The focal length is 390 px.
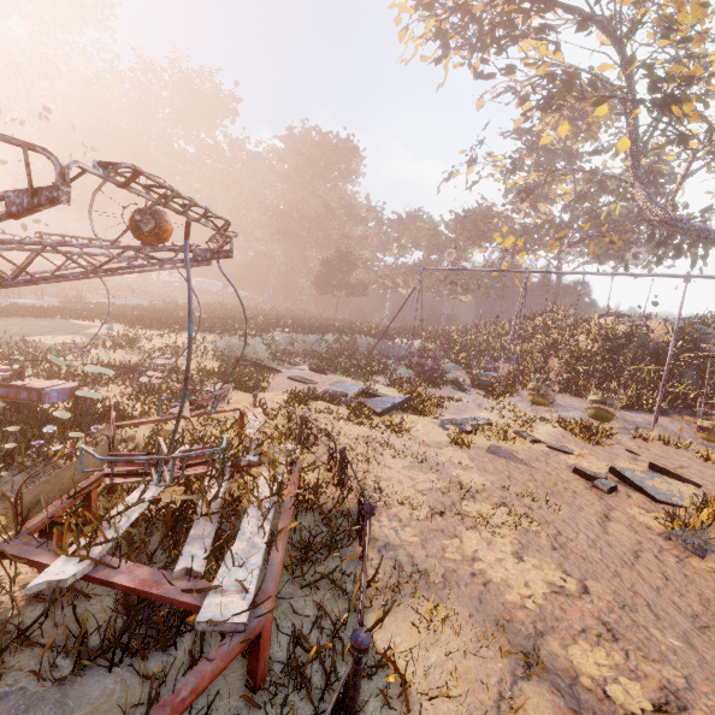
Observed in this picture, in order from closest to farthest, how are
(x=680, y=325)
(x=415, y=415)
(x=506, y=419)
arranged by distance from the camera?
(x=415, y=415) → (x=506, y=419) → (x=680, y=325)

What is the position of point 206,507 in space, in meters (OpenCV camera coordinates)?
(-1.63, 1.62, 4.18)

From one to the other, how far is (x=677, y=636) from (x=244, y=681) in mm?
4875

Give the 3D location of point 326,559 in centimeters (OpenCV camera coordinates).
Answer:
(-38, 252, 482)

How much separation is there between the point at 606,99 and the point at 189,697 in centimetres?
2711

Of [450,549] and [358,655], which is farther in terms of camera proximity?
[450,549]

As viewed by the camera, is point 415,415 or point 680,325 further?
point 680,325

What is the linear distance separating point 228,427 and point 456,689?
284 inches

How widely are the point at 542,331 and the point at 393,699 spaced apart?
101 feet

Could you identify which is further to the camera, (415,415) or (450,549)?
(415,415)

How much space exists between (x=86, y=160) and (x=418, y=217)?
46.8 metres

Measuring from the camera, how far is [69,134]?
47658mm

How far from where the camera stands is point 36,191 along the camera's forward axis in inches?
91.1

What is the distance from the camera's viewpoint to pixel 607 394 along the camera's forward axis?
19246 millimetres

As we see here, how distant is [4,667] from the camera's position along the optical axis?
3114 millimetres

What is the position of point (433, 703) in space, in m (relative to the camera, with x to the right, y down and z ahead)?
(0.65, 2.96, 3.27)

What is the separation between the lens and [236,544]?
152 inches

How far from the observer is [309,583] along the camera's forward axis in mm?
4349

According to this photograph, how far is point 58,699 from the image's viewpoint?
3.02 metres

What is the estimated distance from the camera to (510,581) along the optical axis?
483 centimetres

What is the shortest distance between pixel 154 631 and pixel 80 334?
63.0 ft

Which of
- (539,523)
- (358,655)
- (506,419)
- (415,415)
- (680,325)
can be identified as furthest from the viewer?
(680,325)

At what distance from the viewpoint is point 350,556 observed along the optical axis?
4704 mm
